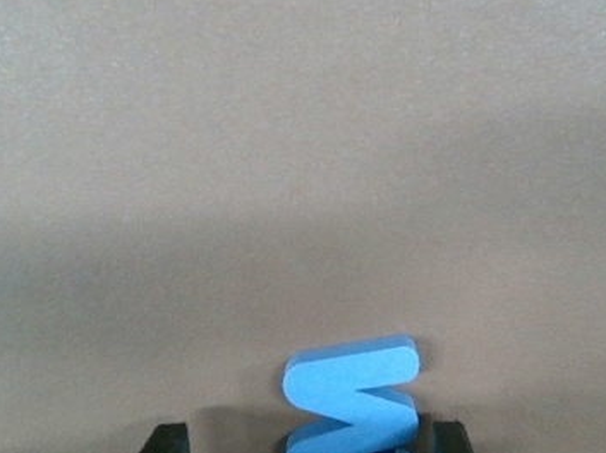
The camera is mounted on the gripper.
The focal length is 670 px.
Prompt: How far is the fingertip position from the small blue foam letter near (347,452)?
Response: Something like 1.3 centimeters.

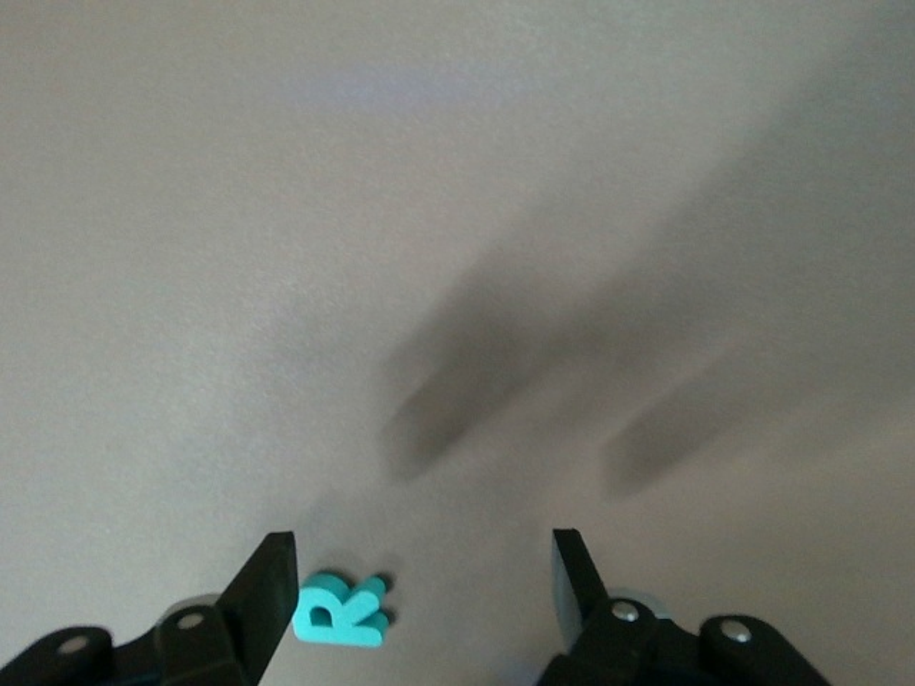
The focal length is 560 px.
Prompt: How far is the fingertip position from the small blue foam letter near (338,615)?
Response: Something like 6.5 centimeters.

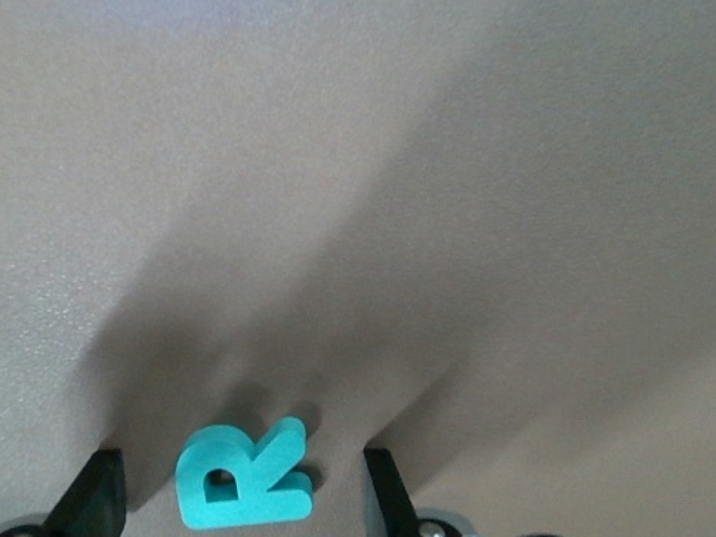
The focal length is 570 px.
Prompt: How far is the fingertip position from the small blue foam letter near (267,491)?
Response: Something like 1.8 centimeters.

